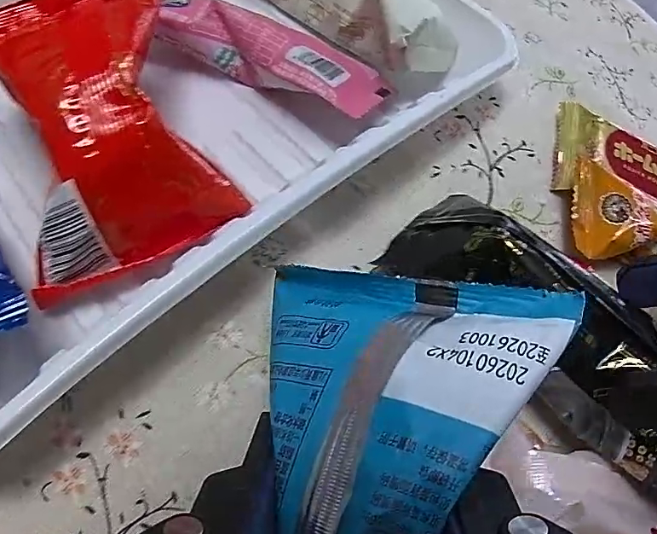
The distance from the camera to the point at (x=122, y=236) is 150 millimetres.
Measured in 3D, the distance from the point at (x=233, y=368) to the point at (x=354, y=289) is 57 millimetres.
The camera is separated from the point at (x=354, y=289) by 121 millimetres.
